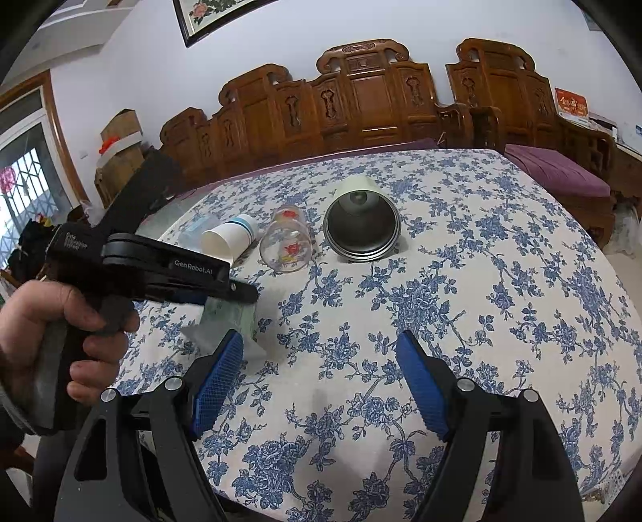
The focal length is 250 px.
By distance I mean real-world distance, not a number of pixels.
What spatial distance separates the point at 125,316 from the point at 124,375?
0.22 metres

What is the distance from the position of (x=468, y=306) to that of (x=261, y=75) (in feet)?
5.36

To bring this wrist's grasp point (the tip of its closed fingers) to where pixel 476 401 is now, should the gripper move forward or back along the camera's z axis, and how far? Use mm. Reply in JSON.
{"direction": "back", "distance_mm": 66}

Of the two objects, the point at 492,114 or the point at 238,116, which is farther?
the point at 238,116

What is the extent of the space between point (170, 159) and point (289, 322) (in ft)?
0.64

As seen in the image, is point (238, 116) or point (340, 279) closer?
point (340, 279)

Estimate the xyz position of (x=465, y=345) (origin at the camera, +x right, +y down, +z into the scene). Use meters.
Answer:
(0.127, 0.065, 0.181)

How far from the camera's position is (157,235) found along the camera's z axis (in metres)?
0.67

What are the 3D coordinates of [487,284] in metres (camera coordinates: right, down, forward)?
(0.180, 0.014, 0.221)

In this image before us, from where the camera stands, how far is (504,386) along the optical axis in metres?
0.14

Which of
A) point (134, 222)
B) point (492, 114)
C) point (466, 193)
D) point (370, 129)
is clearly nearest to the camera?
point (134, 222)

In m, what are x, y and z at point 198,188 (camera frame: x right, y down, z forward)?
(-0.910, -0.618, 1.631)

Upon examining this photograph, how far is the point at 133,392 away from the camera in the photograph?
0.22 m

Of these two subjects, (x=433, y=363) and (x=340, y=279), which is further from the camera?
(x=340, y=279)

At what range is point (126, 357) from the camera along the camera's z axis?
0.882 feet

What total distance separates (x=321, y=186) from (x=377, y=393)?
0.49m

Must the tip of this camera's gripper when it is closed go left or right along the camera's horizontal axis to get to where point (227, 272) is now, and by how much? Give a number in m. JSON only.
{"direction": "left", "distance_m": 0.062}

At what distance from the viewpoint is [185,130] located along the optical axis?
147.3cm

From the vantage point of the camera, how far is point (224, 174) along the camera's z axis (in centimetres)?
156.7

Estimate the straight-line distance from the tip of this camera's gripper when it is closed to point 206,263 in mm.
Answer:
85

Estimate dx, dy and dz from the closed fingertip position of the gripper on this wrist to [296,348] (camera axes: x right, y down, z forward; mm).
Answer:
(-23, 38, 100)

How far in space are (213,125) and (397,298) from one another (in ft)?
5.82

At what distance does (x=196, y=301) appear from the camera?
22.3cm

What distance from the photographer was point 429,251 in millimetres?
285

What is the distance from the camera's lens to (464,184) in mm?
405

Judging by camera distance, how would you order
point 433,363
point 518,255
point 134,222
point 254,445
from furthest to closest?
1. point 518,255
2. point 254,445
3. point 134,222
4. point 433,363

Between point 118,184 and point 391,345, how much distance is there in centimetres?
222.3
